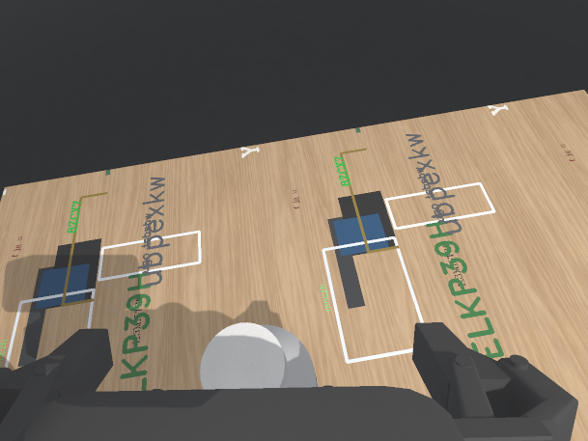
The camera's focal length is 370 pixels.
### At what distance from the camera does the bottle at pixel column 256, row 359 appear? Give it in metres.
Depth: 0.133 metres.

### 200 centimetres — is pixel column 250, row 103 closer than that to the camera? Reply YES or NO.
YES

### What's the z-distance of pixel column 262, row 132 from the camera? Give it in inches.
50.7 inches.

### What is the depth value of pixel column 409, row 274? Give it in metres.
It's 0.293 metres away.

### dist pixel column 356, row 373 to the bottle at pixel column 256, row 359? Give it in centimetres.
Somewhere around 15.2 centimetres.

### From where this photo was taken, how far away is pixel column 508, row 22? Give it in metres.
Depth: 1.473 metres.

